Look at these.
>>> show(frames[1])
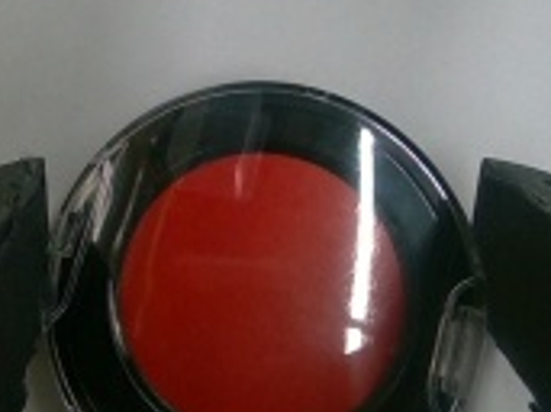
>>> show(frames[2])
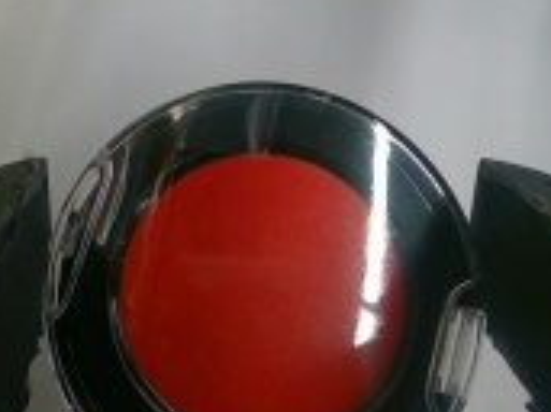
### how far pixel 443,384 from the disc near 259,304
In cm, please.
about 2.4 cm

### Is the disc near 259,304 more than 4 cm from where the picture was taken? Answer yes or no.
yes

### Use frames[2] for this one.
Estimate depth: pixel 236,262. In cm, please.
about 8.5 cm

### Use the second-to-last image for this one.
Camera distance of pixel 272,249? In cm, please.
about 9.8 cm

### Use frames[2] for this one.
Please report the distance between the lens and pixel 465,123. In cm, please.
about 18.3 cm

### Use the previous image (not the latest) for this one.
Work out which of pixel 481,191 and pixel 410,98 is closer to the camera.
pixel 481,191

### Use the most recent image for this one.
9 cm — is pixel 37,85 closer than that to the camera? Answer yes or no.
no

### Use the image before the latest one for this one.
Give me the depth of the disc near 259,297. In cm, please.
about 9.7 cm

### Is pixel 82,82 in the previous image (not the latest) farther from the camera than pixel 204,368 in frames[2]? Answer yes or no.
yes

